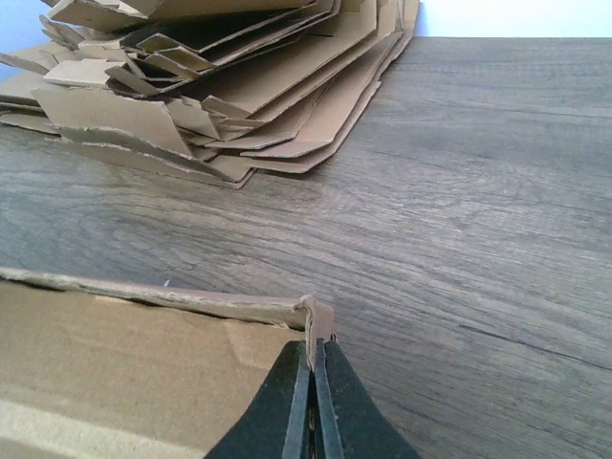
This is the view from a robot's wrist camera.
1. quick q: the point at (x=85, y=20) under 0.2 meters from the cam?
no
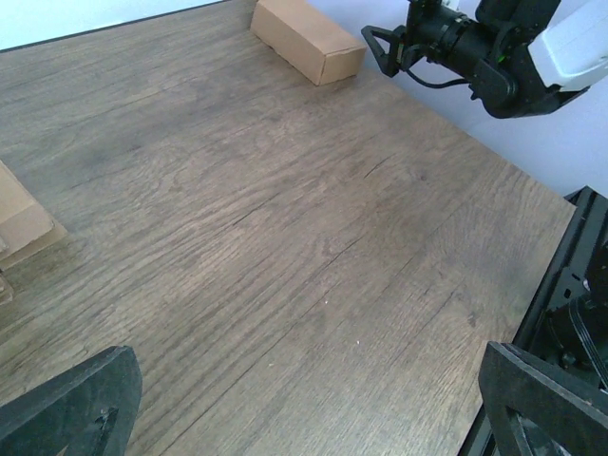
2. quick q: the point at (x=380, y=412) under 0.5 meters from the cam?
yes
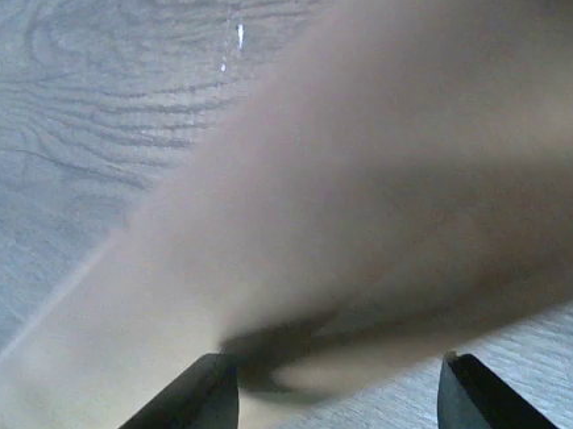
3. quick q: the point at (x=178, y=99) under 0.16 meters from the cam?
no
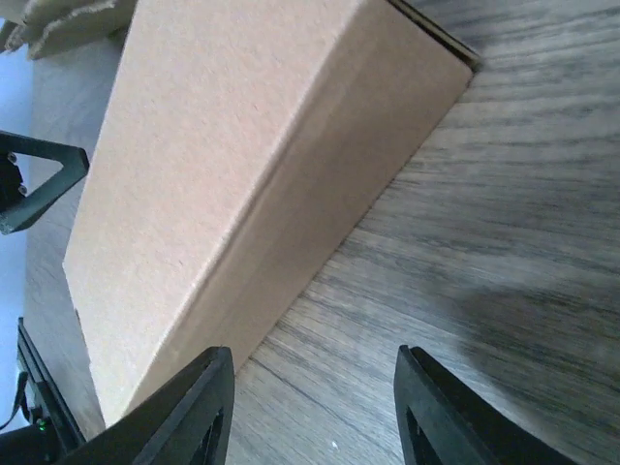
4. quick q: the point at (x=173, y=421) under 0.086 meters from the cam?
yes
